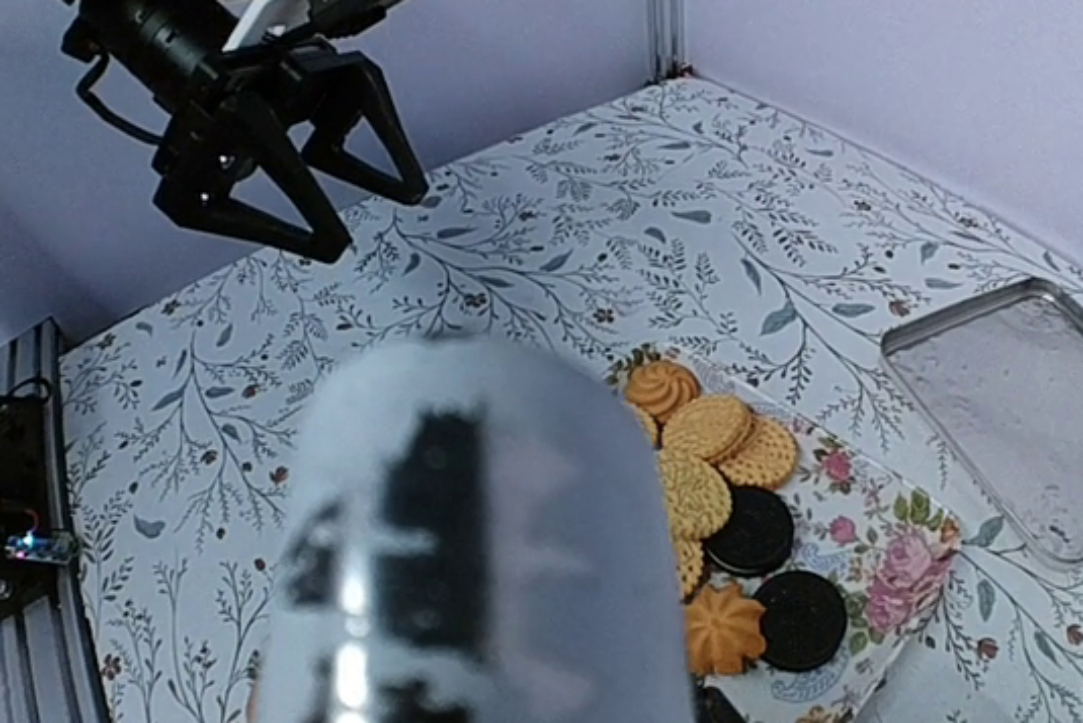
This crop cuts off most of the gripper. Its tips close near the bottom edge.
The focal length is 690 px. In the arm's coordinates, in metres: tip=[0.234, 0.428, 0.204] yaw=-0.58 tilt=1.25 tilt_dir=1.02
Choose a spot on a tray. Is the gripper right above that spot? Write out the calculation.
Tray: at (1035, 397)
Spot straight below the gripper: (550, 721)
Offset right in the image ≈ 0.285 m
Offset up in the image ≈ 0.205 m
Image right, in the arm's axes = (cos(yaw), sin(yaw)) = (cos(-0.58), sin(-0.58)) = (0.836, -0.548)
Image up, in the arm's axes = (-sin(yaw), cos(yaw)) = (0.548, 0.836)
Move = offset right · image right + offset up · image up = 0.285 · (0.836, -0.548) + 0.205 · (0.548, 0.836) = (0.351, 0.015) m
Target = tip + move = (0.234, 0.428) + (0.351, 0.015) = (0.585, 0.443) m
Distance to move = √(0.351² + 0.015²) = 0.351 m
Lined up (within 0.02 m)? 0.351 ≥ 0.02, so no
